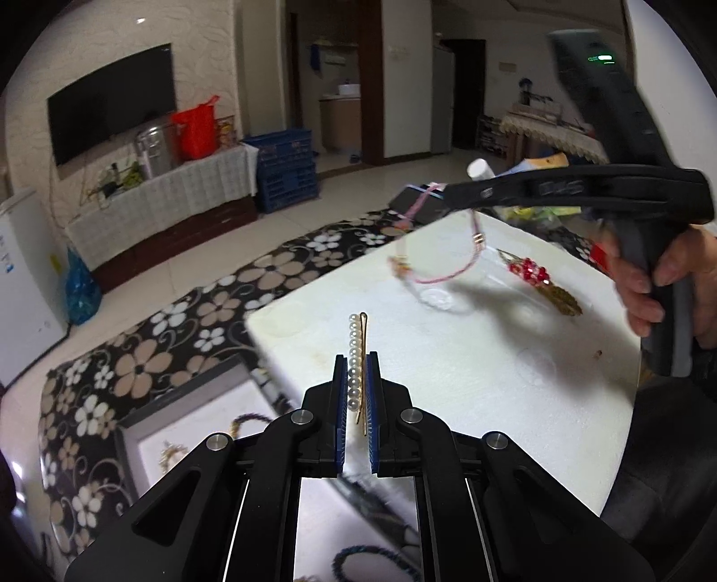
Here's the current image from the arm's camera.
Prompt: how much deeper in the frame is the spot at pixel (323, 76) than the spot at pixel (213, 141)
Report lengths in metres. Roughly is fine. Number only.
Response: 1.4

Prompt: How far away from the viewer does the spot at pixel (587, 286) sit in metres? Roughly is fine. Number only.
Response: 0.2

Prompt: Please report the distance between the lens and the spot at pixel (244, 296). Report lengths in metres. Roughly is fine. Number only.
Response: 0.4

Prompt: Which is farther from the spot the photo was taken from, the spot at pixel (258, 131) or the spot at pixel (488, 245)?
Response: spot at pixel (258, 131)

